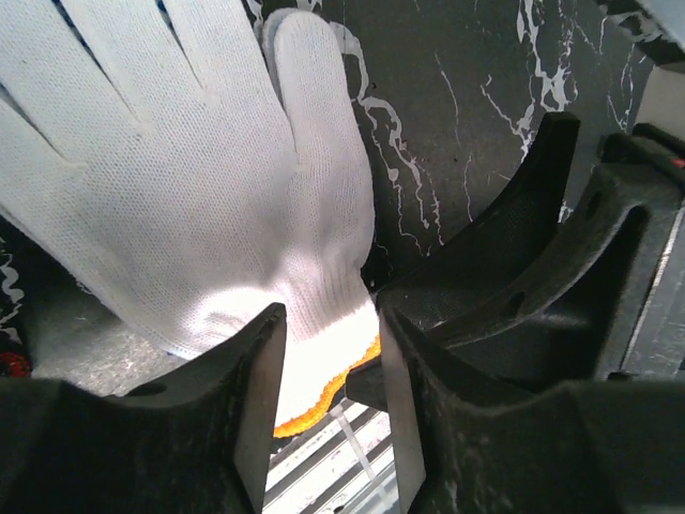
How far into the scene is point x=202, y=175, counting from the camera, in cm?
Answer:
16.0
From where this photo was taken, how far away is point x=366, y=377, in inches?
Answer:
6.3
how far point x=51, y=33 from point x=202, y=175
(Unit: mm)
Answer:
62
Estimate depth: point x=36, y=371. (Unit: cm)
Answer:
15.8
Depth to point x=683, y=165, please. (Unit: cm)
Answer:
10.0
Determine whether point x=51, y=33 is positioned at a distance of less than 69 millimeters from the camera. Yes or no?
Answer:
No
